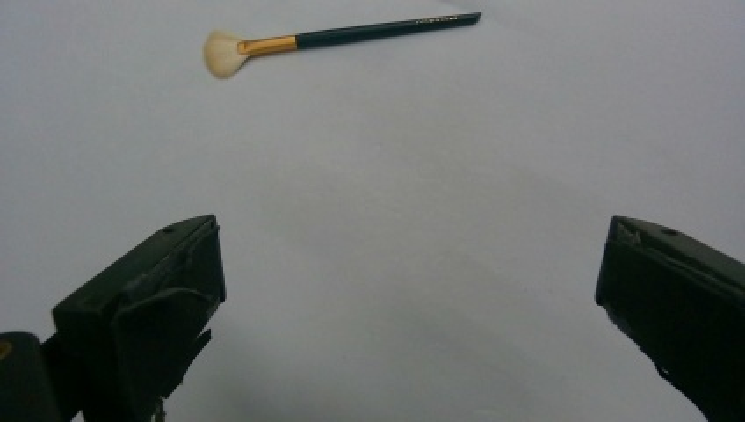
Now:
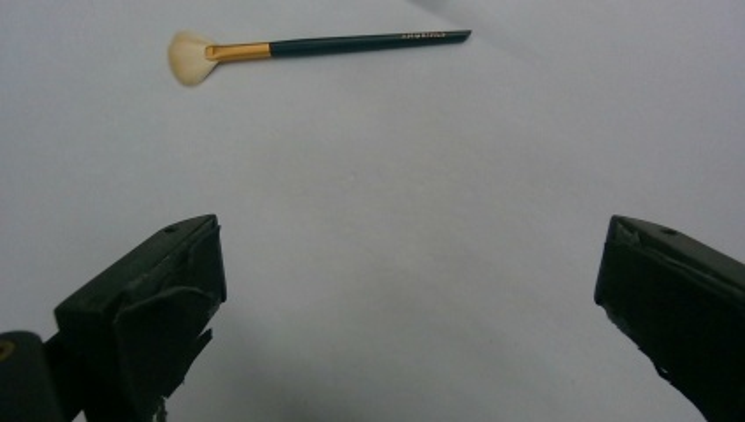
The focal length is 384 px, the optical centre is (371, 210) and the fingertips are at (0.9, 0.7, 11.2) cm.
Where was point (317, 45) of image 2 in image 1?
[339, 35]
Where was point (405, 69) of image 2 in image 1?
[421, 51]
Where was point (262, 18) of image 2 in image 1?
[283, 16]
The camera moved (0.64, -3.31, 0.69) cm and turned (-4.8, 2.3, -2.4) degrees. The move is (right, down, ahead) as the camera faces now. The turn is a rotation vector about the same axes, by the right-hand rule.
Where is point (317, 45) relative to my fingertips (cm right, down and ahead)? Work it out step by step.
Match in image 1: (339, 35)
Lens distortion: small
Without the rotation = (339, 35) rotated by (4.8, -2.3, 2.4) degrees = (330, -8)
Parallax in y = -8 - 45 = -53 px
Pixels from centre = -8 - 210 = -218 px
Depth = (focal length · move down - pixels from centre · move ahead) / parallax = (384 · (-3.31) - (-218) · 0.69) / (-53) = (-1271.04 - (-150.42)) / (-53) = -1120.62 / (-53) = 21.1 cm
Right of the camera = (x - centre x) · depth / focal length = (317 - 371) · 21.1 / 384 = -3.0 cm
Down from the camera = (y - centre y) · depth / focal length = (45 - 210) · 21.1 / 384 = -9.1 cm
Offset = (right, down, depth) - fingertips = (-3.0, -9.1, 21.1) - (0.9, 0.7, 11.2) = (-3.9, -9.8, 9.9) cm
Between the fingers? no
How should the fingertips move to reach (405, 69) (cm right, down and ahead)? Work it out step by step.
Match in image 1: (421, 51)
Lens distortion: small
Without the rotation = (421, 51) rotated by (4.8, -2.3, 2.4) degrees = (415, 15)
Parallax in y = 15 - 69 = -54 px
Pixels from centre = 15 - 210 = -195 px
Depth = (focal length · move down - pixels from centre · move ahead) / parallax = (384 · (-3.31) - (-195) · 0.69) / (-54) = (-1271.04 - (-134.55)) / (-54) = -1136.49 / (-54) = 21.0 cm
Right of the camera = (x - centre x) · depth / focal length = (405 - 371) · 21.0 / 384 = 1.9 cm
Down from the camera = (y - centre y) · depth / focal length = (69 - 210) · 21.0 / 384 = -7.7 cm
Offset = (right, down, depth) - fingertips = (1.9, -7.7, 21.0) - (0.9, 0.7, 11.2) = (1.0, -8.4, 9.8) cm
Between the fingers? no
